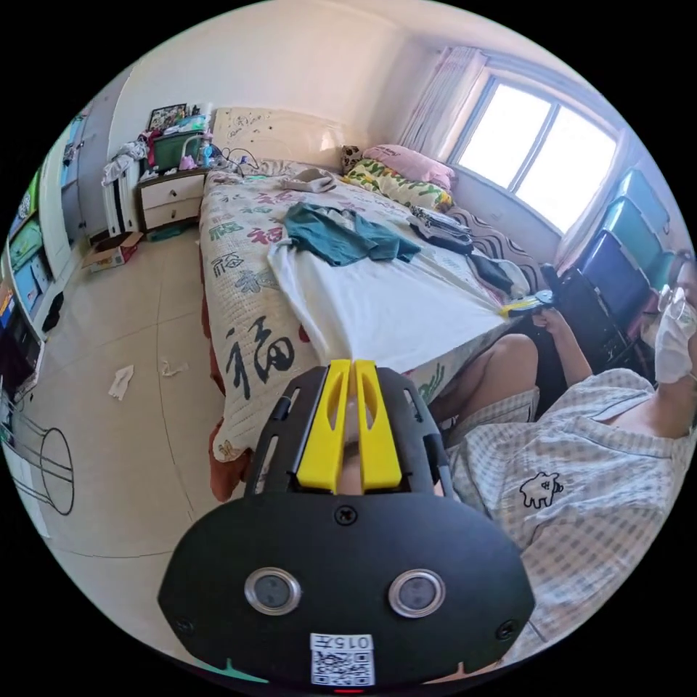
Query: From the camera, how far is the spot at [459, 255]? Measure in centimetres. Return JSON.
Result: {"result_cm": 79.3}
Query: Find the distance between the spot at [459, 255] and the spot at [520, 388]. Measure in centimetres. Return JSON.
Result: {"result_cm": 64.5}
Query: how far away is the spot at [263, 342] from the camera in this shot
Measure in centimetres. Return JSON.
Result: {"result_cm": 23.0}
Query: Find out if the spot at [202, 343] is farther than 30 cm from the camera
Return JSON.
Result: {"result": true}
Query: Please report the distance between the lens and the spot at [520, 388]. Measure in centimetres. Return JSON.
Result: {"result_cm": 44.7}
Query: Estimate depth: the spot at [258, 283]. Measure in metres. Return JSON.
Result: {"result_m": 0.288}
